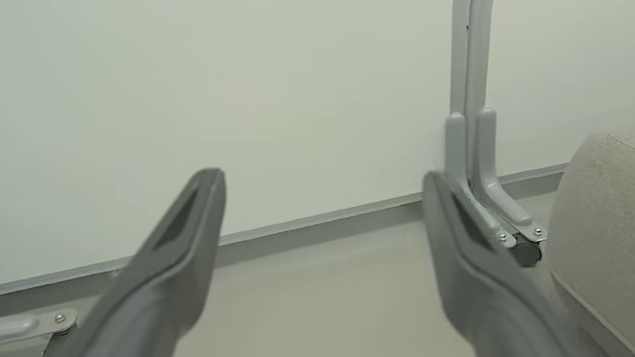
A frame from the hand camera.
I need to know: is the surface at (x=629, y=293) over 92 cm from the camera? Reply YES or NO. NO
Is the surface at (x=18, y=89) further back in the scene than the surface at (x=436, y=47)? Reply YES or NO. NO
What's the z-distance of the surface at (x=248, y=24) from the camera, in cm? approximately 75.4 cm
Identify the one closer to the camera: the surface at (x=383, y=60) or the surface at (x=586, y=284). the surface at (x=586, y=284)
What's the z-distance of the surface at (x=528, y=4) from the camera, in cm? approximately 87.6 cm
